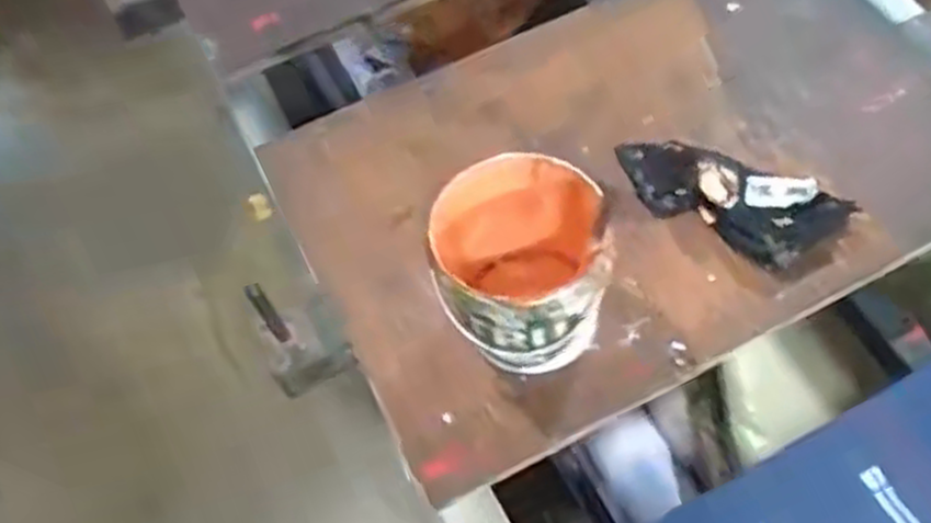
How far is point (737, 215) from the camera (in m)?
0.711
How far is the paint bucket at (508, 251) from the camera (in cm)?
64.6
